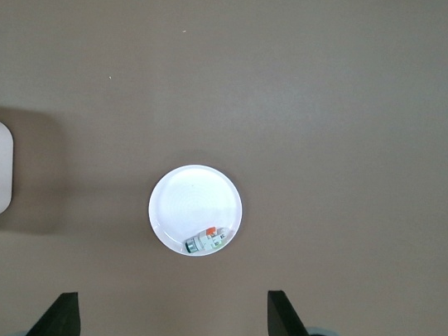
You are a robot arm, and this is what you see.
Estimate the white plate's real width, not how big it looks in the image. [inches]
approx. 7.3 inches
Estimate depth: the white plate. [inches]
approx. 25.2 inches
